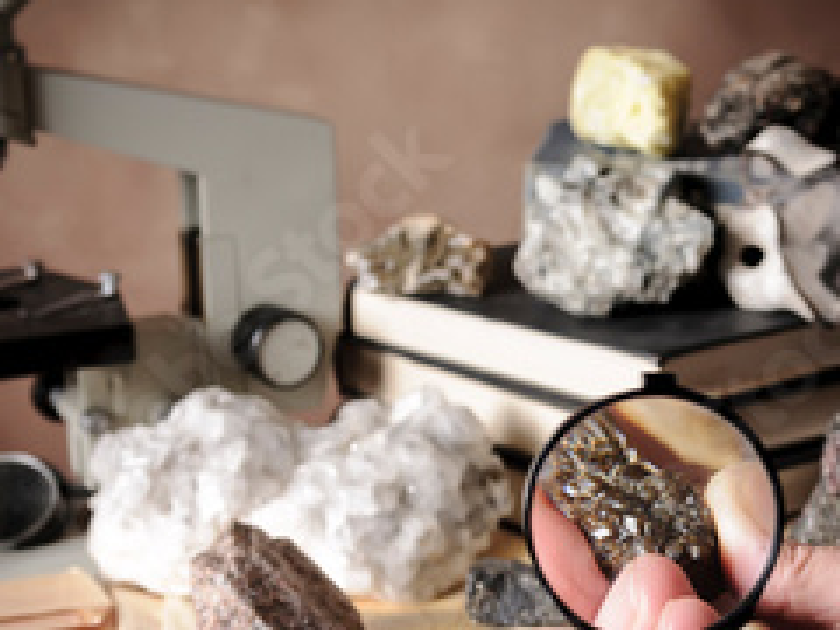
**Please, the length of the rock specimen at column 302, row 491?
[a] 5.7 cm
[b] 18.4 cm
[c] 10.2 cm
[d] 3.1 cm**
[b]

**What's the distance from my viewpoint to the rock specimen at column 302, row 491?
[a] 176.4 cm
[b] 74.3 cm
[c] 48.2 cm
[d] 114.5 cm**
[d]

